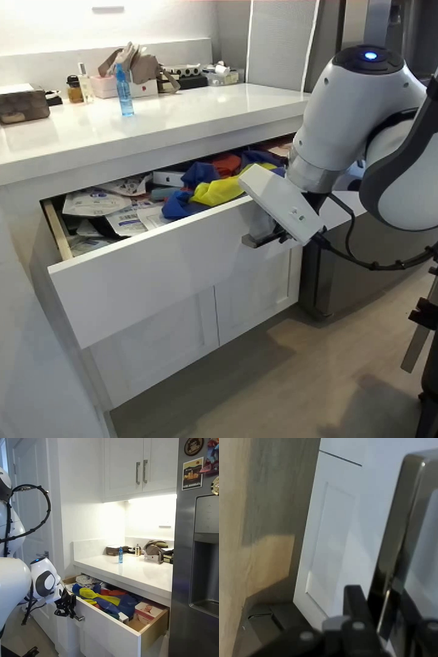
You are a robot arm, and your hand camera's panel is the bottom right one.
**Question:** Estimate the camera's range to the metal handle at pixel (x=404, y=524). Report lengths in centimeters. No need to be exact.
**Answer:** About 14 centimeters

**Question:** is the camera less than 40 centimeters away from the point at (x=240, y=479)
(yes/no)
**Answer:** No

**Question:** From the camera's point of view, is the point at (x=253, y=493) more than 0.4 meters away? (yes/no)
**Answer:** Yes

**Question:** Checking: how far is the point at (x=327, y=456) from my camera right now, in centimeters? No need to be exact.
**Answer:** About 78 centimeters

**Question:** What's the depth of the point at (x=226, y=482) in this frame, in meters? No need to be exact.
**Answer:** About 0.85 meters

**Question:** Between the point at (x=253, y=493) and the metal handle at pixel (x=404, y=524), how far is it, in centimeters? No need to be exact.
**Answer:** About 79 centimeters

